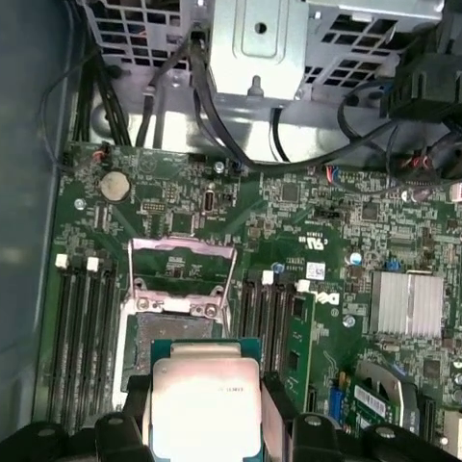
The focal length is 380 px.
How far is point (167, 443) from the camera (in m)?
0.147
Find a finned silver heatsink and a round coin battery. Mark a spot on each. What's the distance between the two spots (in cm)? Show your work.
Finned silver heatsink: pixel (407, 303), depth: about 25.6 cm
Round coin battery: pixel (115, 184), depth: about 26.2 cm
Difference across the image: about 21.4 cm
Depth difference = 26.2 - 25.6 = 0.6 cm
Distance = sqrt(difference across the image^2 + depth difference^2) = sqrt(21.4^2 + 0.6^2) = 21.4 cm
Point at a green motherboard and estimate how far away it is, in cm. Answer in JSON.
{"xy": [301, 221], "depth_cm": 26.9}
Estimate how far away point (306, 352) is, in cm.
23.3
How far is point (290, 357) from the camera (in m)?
0.251
